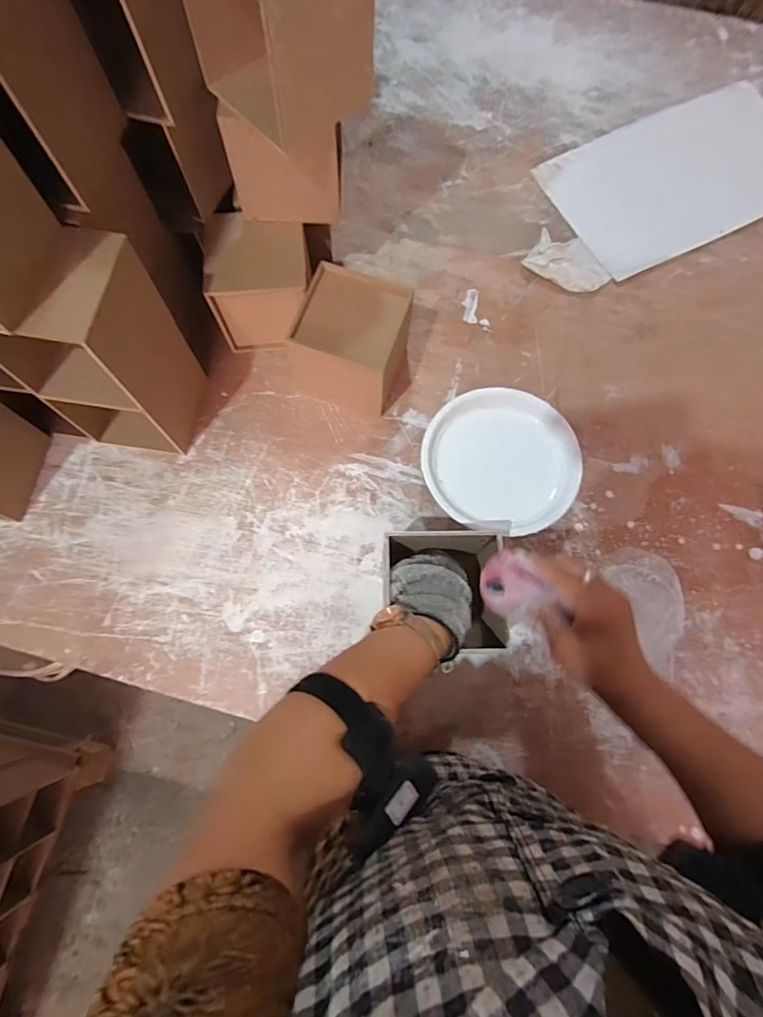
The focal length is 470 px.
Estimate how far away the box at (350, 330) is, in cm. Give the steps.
Edge pixels: (381, 278), (331, 404)
True span ≈ 16.1 cm
Span in the image = √((381 - 331)² + (404 - 278)²) = 136 px
Depth = focal length · true span / span in the image = 470 · 16.1 / 136 = 55.6 cm
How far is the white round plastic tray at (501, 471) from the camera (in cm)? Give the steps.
Edge pixels: (420, 462), (583, 462)
True span ≈ 18.3 cm
Span in the image = 583 - 420 = 163 px
Depth = focal length · true span / span in the image = 470 · 18.3 / 163 = 52.8 cm
